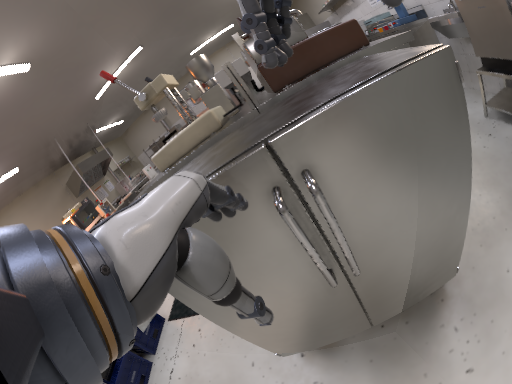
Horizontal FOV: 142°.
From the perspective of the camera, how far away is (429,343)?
1.356 ft

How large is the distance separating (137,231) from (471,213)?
126.3 cm

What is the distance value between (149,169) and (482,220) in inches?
167.85

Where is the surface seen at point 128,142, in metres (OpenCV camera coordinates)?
(-4.359, -1.692, 5.998)

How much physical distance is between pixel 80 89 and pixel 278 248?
10.912 ft

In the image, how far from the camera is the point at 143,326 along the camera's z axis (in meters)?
1.173

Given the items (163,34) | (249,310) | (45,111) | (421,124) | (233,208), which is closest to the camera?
(249,310)

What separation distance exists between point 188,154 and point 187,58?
15.614ft

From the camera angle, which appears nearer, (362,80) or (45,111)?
(362,80)

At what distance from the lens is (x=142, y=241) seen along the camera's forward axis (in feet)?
0.230

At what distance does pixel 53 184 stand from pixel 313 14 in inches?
277.98

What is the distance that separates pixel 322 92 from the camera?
12.55 inches

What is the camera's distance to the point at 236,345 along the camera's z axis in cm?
91.3

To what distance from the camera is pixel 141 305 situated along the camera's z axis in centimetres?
6.0

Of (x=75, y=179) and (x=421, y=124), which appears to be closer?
(x=421, y=124)

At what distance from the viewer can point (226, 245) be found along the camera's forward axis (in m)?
0.345

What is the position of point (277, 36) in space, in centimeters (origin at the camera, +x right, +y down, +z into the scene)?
(2.1, -15.1, 16.1)

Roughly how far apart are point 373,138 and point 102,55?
9.938 ft

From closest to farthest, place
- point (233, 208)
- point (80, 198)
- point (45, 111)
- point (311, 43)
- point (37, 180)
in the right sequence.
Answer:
point (233, 208), point (311, 43), point (45, 111), point (37, 180), point (80, 198)

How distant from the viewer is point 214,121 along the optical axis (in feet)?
2.164

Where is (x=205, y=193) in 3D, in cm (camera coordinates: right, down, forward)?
(-3.2, 0.1, 12.8)

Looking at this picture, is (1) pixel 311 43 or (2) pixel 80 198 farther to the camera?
(2) pixel 80 198

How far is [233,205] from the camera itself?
0.630 ft
